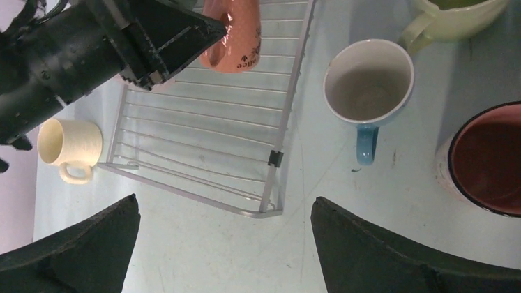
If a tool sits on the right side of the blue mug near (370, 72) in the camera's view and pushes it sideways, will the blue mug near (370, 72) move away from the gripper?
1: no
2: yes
1
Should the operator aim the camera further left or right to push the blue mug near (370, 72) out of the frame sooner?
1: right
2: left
2
